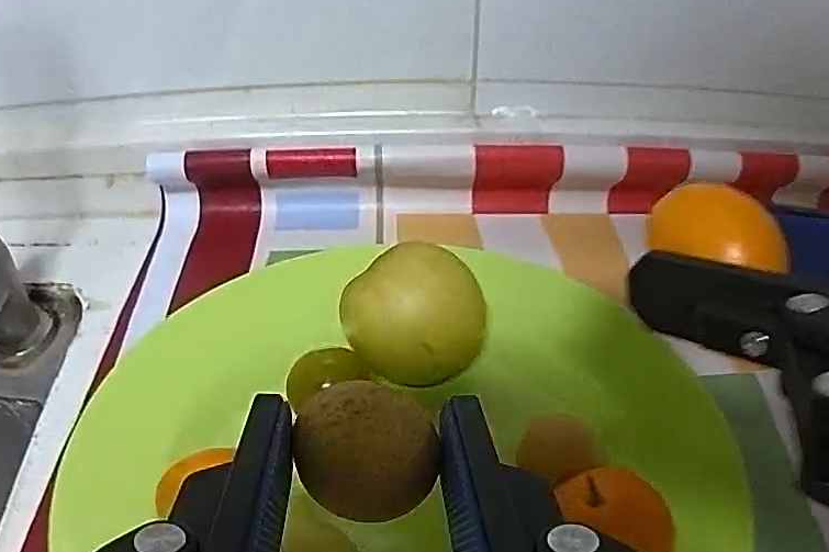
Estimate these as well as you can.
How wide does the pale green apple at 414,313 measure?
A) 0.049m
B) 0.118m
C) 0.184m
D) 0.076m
A)
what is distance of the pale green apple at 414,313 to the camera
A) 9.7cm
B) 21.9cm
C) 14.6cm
B)
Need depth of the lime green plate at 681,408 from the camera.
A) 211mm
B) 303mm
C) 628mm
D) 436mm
A)
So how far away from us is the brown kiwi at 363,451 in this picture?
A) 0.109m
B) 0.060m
A)
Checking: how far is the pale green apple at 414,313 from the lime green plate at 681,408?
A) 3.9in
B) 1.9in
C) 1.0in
A)
